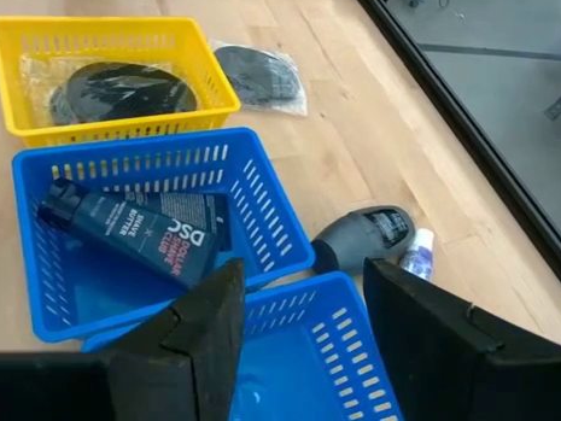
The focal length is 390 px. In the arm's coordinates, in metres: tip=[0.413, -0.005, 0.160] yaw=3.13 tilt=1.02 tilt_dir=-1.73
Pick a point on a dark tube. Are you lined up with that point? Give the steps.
Dark tube: at (133, 233)
Going straight down, the gripper lands at: (218, 394)
Gap right in the picture ≈ -0.062 m
Gap up in the picture ≈ 0.070 m
Picture right, in the arm's axes = (cos(yaw), sin(yaw)) = (cos(3.13), sin(3.13)) = (-1.000, 0.012)
Picture up, in the arm's axes = (-sin(yaw), cos(yaw)) = (-0.012, -1.000)
Move = gap right * picture right + gap up * picture up = -0.062 * (-1.000, 0.012) + 0.070 * (-0.012, -1.000) = (0.061, -0.071) m
Goal = tip + move = (0.413, -0.005) + (0.061, -0.071) = (0.474, -0.076) m
Length of the move = sqrt(0.061^2 + (-0.071)^2) = 0.094 m
Lined up (within 0.02 m)? 0.094 >= 0.02, so no
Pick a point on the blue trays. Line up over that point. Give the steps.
Blue trays: at (241, 247)
Going straight down, the gripper lands at: (218, 394)
Gap right in the picture ≈ 0.009 m
Gap up in the picture ≈ 0.099 m
Picture right, in the arm's axes = (cos(yaw), sin(yaw)) = (cos(3.13), sin(3.13)) = (-1.000, 0.012)
Picture up, in the arm's axes = (-sin(yaw), cos(yaw)) = (-0.012, -1.000)
Move = gap right * picture right + gap up * picture up = 0.009 * (-1.000, 0.012) + 0.099 * (-0.012, -1.000) = (-0.010, -0.099) m
Goal = tip + move = (0.413, -0.005) + (-0.010, -0.099) = (0.403, -0.104) m
Length of the move = sqrt((-0.010)^2 + (-0.099)^2) = 0.100 m
Lined up already (within 0.02 m)? 0.100 >= 0.02, so no
